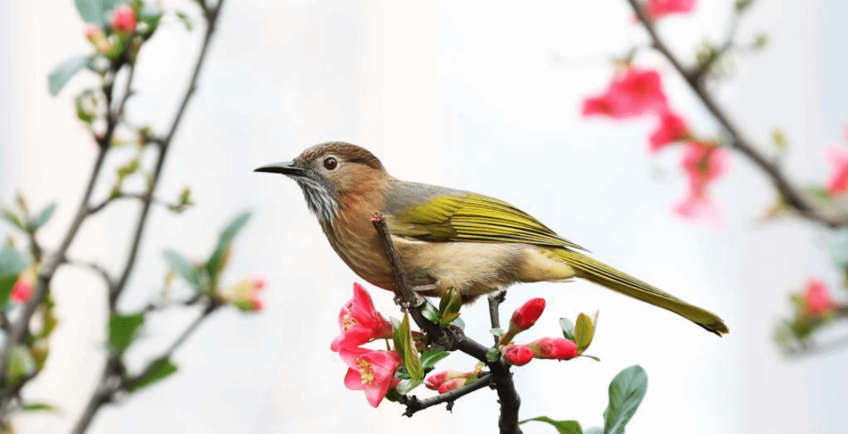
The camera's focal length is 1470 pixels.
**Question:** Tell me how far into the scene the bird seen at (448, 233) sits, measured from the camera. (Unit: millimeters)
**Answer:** 595

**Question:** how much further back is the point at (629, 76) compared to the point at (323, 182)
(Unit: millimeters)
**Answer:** 191

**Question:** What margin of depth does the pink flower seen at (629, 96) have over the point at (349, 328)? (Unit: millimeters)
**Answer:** 295

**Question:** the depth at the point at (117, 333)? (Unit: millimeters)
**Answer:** 633

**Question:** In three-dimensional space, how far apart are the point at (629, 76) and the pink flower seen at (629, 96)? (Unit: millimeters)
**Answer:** 11

